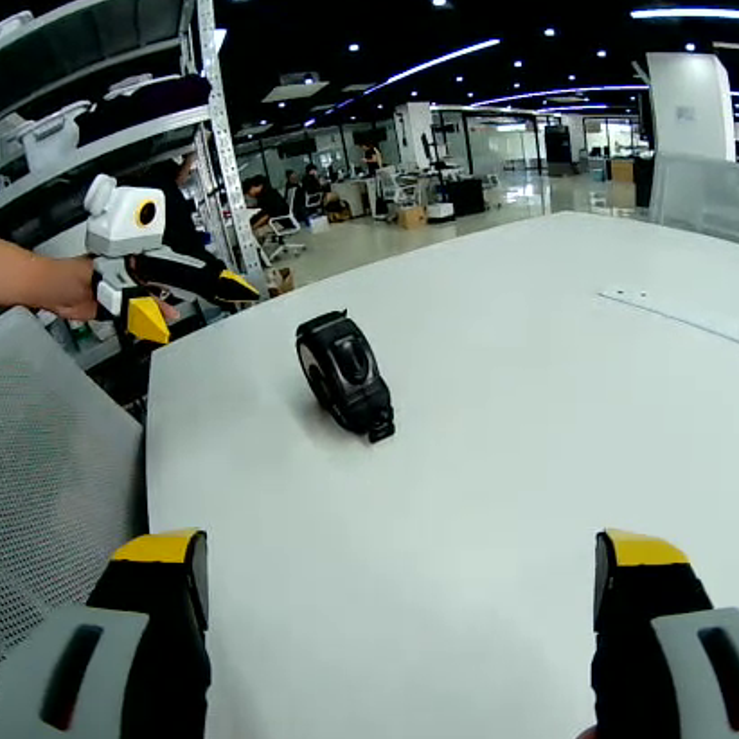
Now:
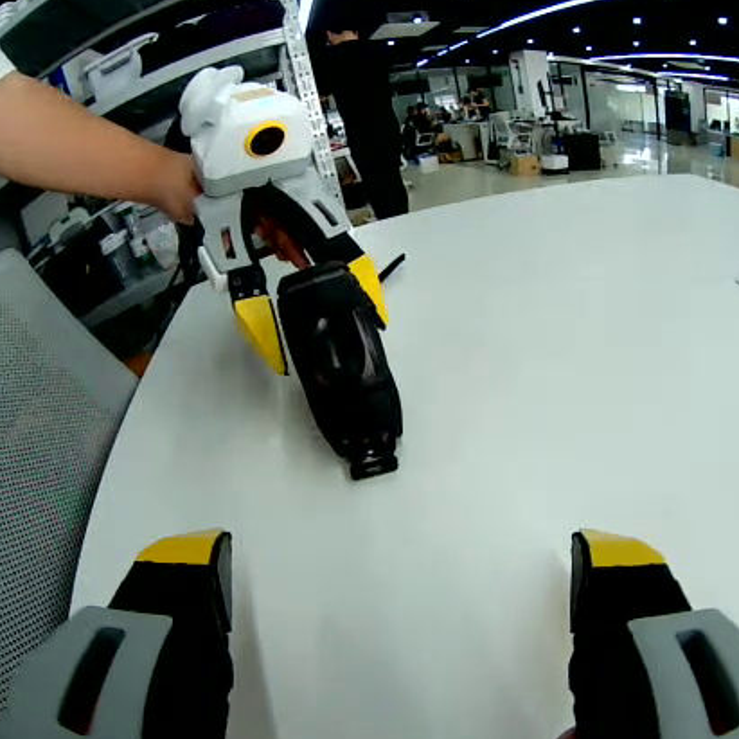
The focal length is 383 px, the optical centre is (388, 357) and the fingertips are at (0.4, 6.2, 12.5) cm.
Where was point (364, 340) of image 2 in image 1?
[367, 357]
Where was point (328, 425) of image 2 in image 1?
[351, 422]
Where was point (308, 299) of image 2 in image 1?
[332, 332]
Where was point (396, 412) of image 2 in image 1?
[389, 412]
